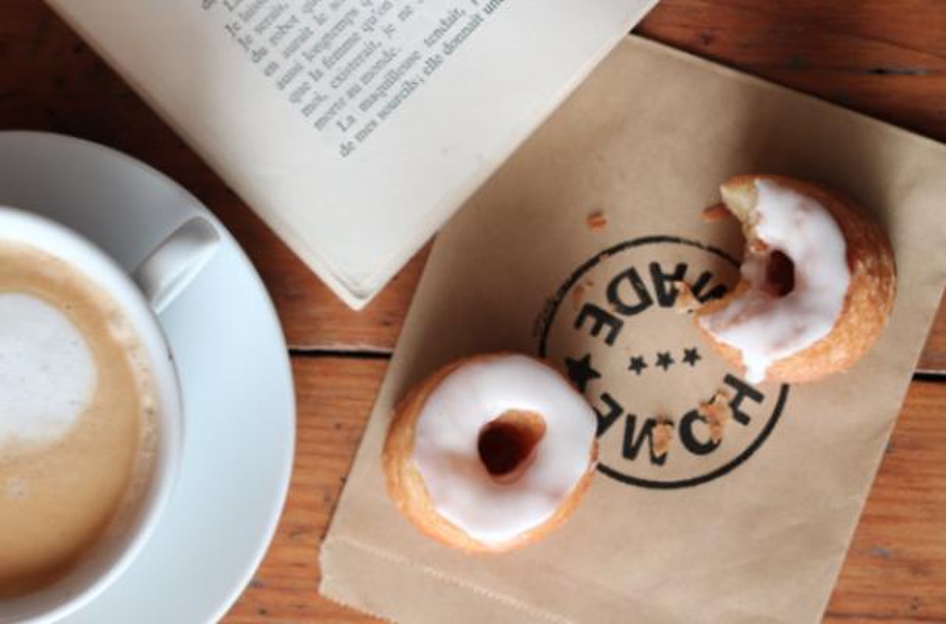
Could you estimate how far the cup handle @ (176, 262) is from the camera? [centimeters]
Depth: 44.4cm.
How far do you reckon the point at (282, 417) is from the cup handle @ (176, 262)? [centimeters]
Roughly 6.9cm in a straight line.
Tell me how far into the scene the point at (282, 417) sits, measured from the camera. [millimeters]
Roughly 495mm.
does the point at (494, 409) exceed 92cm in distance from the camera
No
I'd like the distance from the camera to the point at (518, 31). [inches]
Looks like 19.9in.
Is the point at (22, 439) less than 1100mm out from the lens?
Yes
